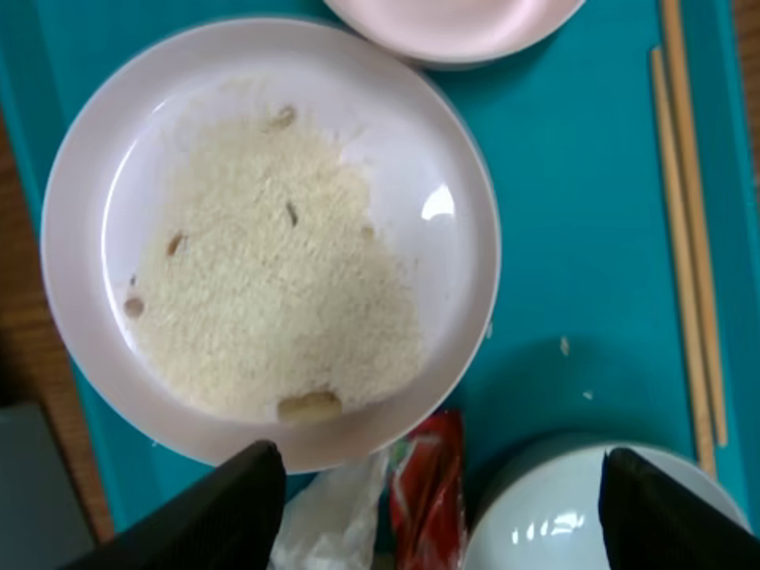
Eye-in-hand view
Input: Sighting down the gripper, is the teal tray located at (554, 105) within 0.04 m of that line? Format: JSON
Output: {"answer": false}
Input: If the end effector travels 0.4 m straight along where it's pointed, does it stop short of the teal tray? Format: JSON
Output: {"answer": false}
